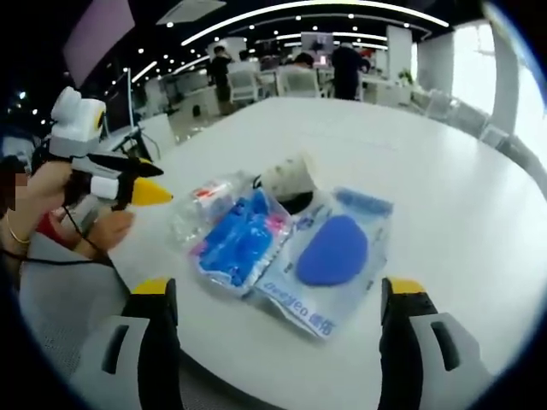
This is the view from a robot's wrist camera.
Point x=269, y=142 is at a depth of 0.498 m.
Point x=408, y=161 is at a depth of 0.361 m.
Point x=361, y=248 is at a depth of 0.206 m.
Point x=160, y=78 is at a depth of 3.114 m.
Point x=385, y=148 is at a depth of 0.417 m.
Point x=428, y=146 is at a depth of 0.420 m.
